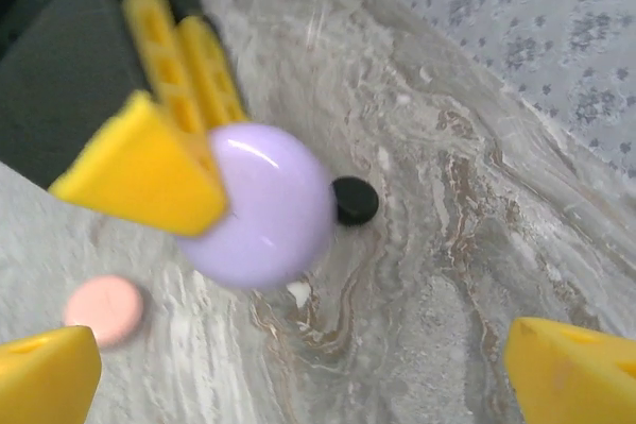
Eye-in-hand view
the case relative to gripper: left by 1 centimeter; up by 1 centimeter; forward by 3 centimeters
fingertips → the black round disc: 28 centimeters
